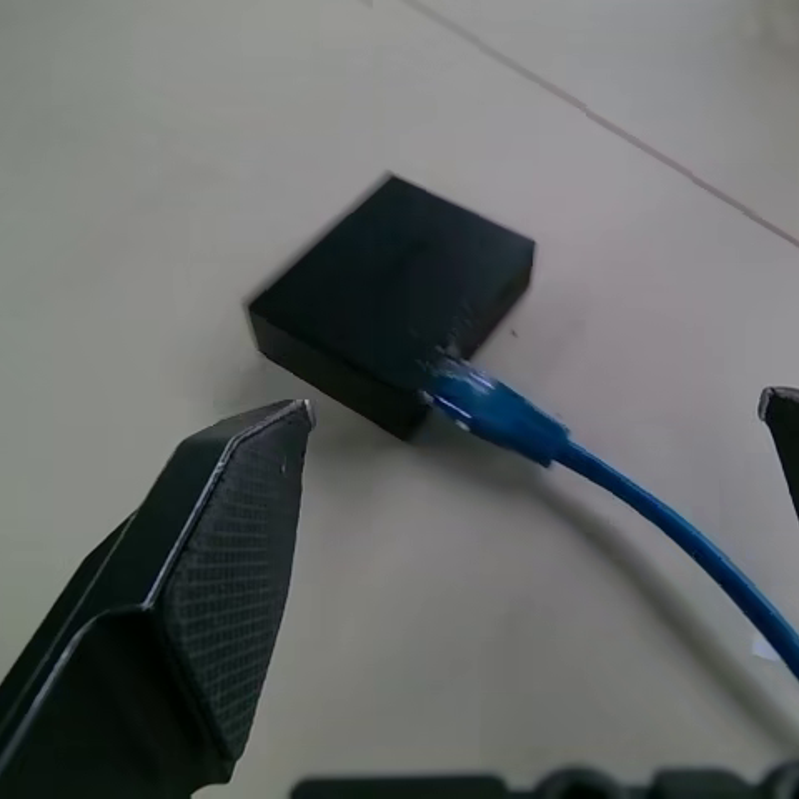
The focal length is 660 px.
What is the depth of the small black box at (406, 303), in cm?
16.2
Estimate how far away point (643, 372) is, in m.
0.157
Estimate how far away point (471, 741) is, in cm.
10.8
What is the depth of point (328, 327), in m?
0.144
